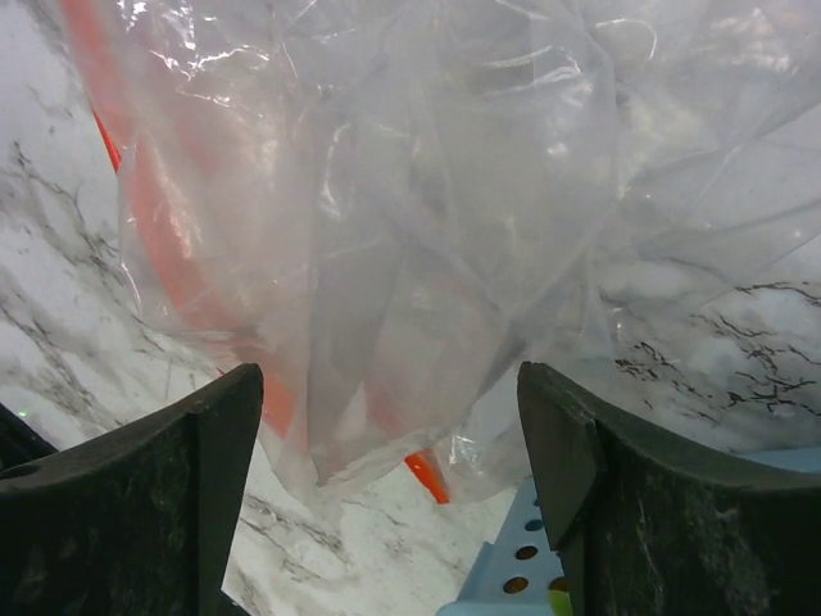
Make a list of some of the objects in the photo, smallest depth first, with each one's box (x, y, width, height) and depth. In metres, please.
light blue plastic basket: [437, 480, 126, 136]; 0.162 m
clear plastic bag: [63, 0, 758, 494]; 0.214 m
orange plastic object: [60, 0, 390, 504]; 0.275 m

